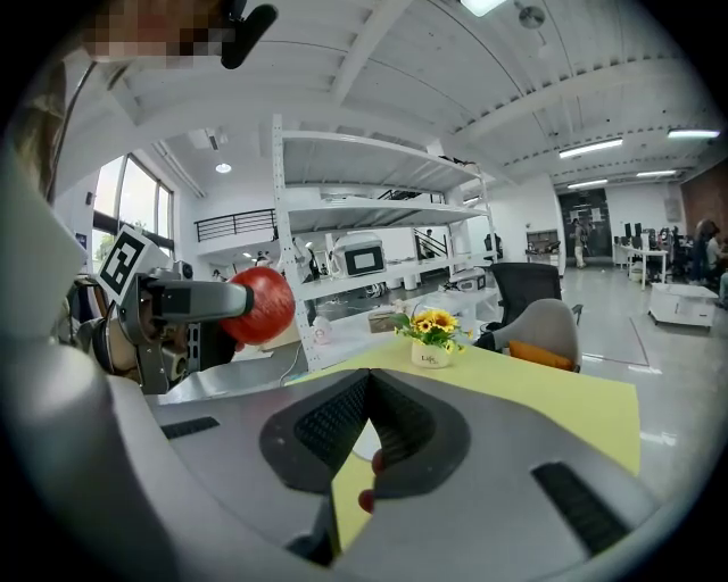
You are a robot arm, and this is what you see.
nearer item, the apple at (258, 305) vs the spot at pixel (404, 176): apple at (258, 305)
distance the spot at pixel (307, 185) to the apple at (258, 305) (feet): 5.1
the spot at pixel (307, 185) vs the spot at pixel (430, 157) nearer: spot at pixel (430, 157)
